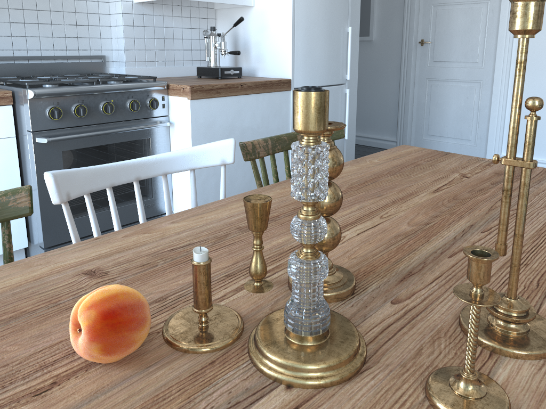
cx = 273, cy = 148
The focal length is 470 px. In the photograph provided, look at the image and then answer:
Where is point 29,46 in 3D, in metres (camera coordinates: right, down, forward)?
(-1.33, -0.56, 2.56)

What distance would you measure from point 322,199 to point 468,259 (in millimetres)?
154

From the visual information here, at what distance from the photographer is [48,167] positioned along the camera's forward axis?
2.08 meters

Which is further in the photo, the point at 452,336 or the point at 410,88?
the point at 410,88

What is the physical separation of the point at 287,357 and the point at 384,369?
11 cm

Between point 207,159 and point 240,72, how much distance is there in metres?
1.88

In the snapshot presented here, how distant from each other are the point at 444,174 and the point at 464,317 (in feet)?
2.52

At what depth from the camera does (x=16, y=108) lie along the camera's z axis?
2.09m

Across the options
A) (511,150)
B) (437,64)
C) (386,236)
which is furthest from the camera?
(437,64)

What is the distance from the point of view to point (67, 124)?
2119 millimetres

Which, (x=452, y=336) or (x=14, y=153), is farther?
(x=14, y=153)

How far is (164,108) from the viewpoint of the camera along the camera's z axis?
2.49 metres

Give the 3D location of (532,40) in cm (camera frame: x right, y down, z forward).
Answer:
(221, -92, 398)

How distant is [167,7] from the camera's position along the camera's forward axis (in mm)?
3000

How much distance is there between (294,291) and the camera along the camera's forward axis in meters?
0.53

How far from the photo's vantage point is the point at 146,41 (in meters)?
2.93

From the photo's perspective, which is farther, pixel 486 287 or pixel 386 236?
pixel 386 236

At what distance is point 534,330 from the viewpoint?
0.57m

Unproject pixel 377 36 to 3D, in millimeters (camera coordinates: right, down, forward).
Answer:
(1109, -1188, 4968)

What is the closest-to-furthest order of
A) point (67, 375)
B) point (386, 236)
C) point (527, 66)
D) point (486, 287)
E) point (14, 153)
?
point (486, 287), point (67, 375), point (386, 236), point (14, 153), point (527, 66)

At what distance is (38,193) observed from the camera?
81.4 inches

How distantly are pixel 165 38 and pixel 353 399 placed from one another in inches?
111

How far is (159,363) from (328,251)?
27 cm
